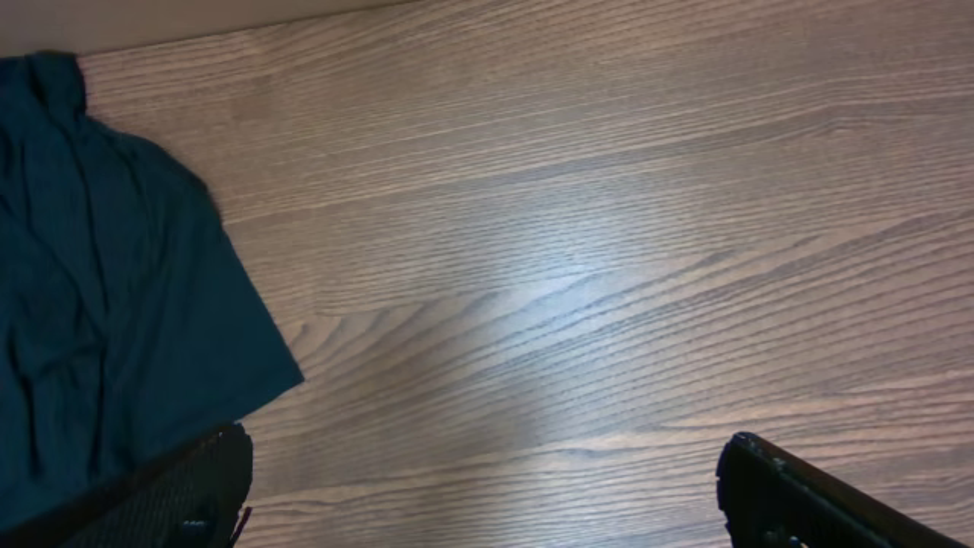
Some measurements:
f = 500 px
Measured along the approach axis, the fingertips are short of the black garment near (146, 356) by 23.3 cm.
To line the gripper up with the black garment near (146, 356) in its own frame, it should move 25.8 cm to the left and 14.6 cm down.
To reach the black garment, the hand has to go left.
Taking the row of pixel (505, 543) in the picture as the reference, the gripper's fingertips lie above it.
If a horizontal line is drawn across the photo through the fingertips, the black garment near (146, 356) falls above it.
